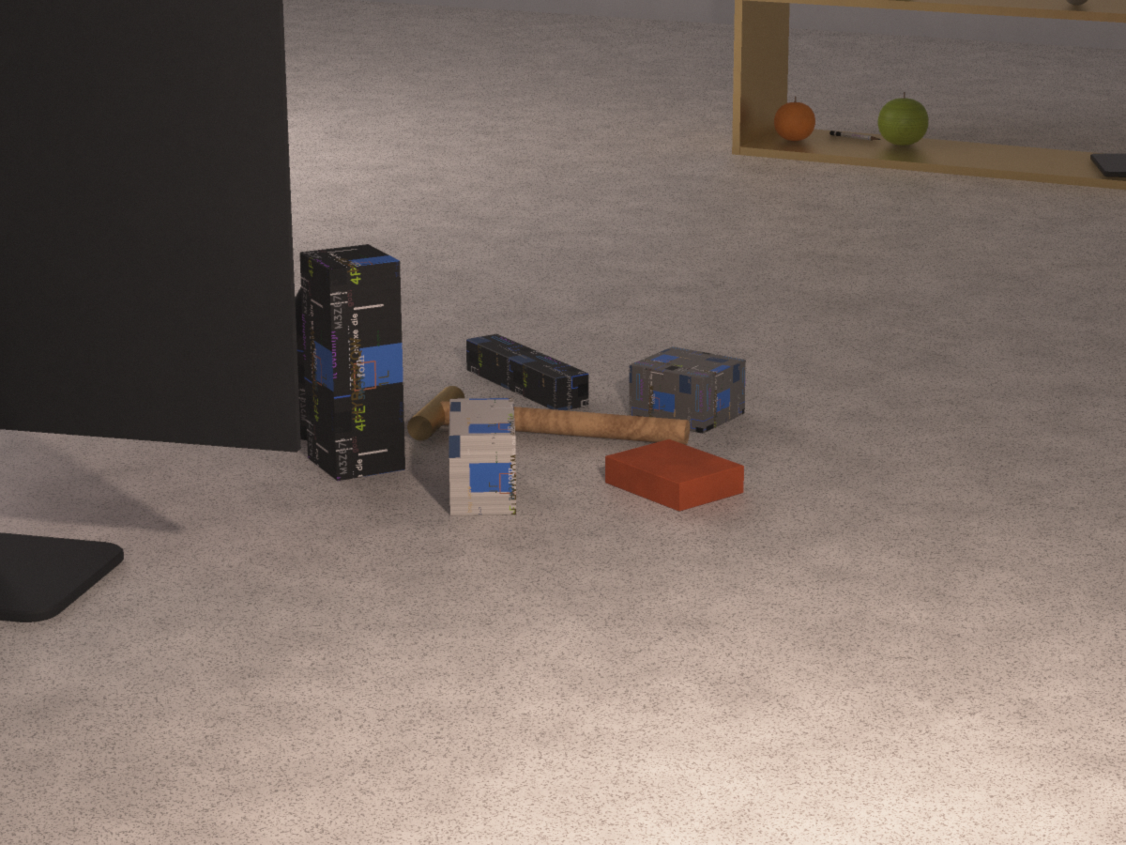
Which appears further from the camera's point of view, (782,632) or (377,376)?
(377,376)

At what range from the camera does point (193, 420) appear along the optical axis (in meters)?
1.903

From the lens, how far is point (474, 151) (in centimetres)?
383.7

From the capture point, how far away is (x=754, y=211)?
3389 mm

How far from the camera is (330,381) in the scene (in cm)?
222.0

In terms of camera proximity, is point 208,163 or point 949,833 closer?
point 949,833

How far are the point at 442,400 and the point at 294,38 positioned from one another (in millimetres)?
2832

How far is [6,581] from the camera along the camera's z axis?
196.8 cm

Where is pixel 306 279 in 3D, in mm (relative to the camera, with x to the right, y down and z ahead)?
(-247, -138, 2240)

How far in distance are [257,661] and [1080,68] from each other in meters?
3.220

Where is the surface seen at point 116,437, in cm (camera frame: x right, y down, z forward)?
(-36.9, 1.2, 192.5)

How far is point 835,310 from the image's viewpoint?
2.851 metres

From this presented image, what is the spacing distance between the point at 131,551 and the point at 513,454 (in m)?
0.354

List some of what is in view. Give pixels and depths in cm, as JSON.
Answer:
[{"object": "box", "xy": [675, 474], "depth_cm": 217.2}]

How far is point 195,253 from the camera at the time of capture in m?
1.859

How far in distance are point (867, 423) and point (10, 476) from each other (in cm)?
86.7

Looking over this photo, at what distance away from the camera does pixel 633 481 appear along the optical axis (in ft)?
7.217

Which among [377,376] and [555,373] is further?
[555,373]
